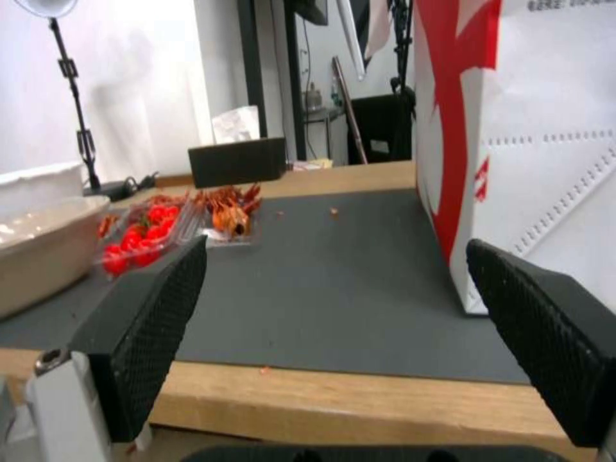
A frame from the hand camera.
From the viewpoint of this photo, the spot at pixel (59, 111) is 97.6 centimeters away.
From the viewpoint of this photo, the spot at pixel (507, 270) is 9.7 centimeters away.
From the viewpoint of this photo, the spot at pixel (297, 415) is 19.6 centimeters away.
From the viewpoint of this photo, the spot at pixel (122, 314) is 8.1 centimeters away.
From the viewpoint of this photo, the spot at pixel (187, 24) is 82.4 centimeters away.
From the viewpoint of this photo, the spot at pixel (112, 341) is 7.3 centimeters away.
